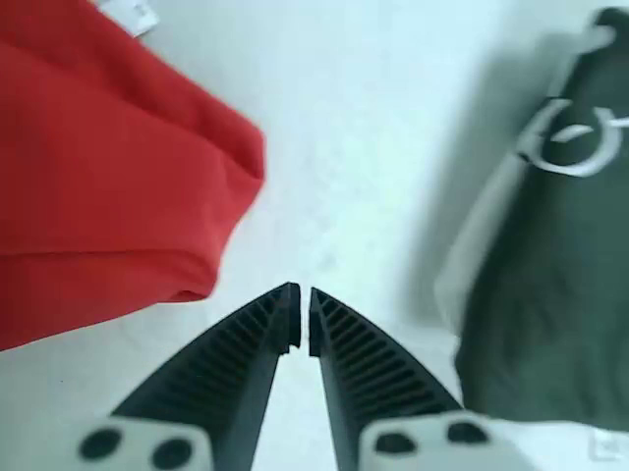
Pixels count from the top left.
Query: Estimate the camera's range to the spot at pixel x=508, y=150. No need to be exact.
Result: 19 centimetres
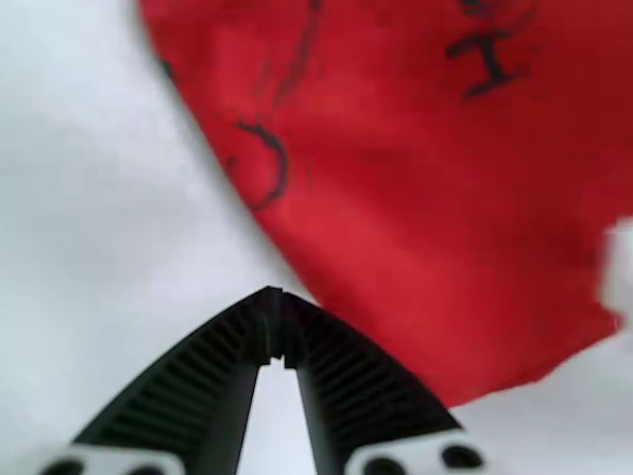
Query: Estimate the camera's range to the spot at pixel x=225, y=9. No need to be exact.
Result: 13 centimetres
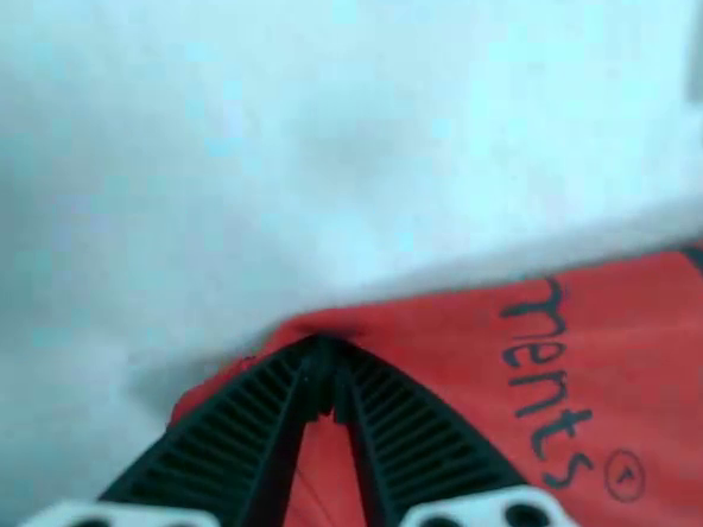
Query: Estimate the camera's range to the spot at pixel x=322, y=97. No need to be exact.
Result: 9 centimetres
